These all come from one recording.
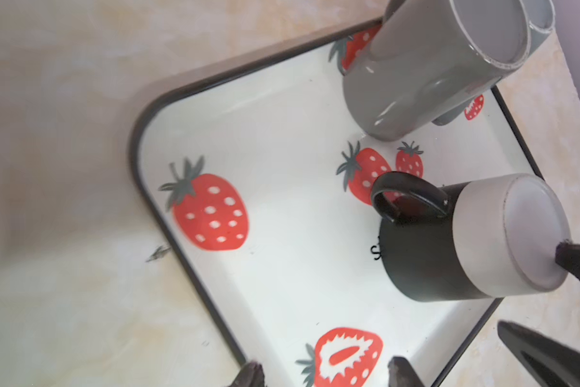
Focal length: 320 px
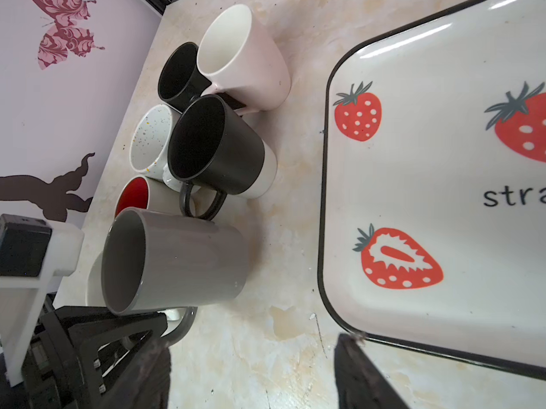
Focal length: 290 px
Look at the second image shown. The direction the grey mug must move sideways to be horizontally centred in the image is right.
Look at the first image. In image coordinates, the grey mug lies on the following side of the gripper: right.
